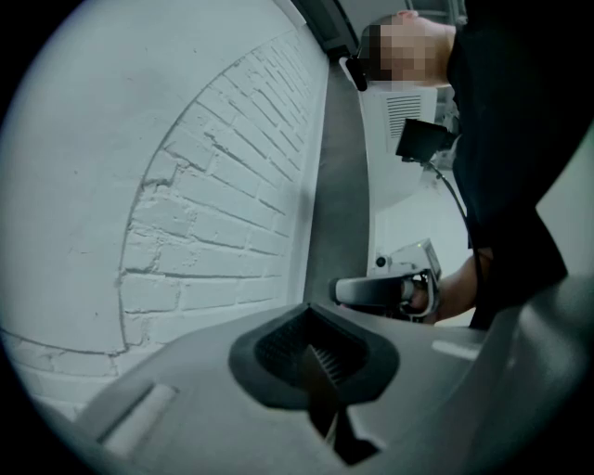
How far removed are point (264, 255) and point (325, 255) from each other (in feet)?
0.651

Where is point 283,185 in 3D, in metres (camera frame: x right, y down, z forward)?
(-0.045, -0.152, 0.406)

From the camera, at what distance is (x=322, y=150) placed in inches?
22.19

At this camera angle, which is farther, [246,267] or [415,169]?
[415,169]

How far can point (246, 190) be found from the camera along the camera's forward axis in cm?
29.8

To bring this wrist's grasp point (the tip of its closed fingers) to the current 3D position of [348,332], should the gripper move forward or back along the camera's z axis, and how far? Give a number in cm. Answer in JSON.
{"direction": "back", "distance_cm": 4.5}

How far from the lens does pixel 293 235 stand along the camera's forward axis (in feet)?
1.476

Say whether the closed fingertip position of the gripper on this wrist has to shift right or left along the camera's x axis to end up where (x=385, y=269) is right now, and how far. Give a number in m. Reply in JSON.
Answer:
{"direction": "right", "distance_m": 0.122}

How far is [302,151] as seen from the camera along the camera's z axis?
1.590ft

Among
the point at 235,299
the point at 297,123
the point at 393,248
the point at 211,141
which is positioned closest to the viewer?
the point at 211,141

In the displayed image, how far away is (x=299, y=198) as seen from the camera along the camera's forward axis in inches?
18.65

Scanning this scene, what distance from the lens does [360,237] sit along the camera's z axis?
401mm

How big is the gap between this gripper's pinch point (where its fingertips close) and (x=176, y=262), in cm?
21.8

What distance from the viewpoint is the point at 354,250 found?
0.404m

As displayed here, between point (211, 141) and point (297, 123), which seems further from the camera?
point (297, 123)

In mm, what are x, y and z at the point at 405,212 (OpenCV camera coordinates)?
(2475, -525, 2788)

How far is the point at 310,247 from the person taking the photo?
1.599ft

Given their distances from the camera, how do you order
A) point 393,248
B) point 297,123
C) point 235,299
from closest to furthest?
point 235,299 < point 297,123 < point 393,248

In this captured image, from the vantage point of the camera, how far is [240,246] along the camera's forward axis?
0.294 m

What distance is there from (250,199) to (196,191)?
122 millimetres

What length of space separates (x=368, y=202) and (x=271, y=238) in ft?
1.035

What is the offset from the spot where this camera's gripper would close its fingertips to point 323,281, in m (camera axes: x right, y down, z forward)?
(0.071, 0.095, 0.323)

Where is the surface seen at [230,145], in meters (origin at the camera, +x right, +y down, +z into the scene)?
(-0.145, -0.193, 0.252)

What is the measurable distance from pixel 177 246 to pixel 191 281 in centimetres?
6.6

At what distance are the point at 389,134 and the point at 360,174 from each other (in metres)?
2.162

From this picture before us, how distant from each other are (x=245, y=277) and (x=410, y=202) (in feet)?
12.434

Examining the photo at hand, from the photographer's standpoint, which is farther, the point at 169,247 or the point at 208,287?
the point at 208,287
